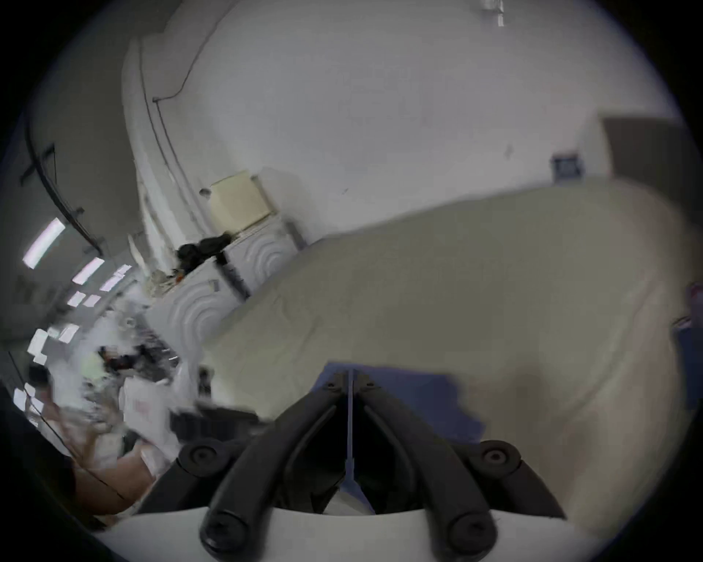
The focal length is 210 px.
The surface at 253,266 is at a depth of 132.1 cm.
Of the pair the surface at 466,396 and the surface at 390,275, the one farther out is the surface at 390,275.
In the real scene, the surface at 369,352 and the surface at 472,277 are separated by 26.3 cm, point to point.
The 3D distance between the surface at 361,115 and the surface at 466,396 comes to 127.2 cm.
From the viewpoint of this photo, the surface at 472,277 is 39.2 cm away.
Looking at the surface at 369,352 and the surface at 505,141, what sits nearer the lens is the surface at 369,352.
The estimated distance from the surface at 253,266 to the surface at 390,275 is 108.3 cm.
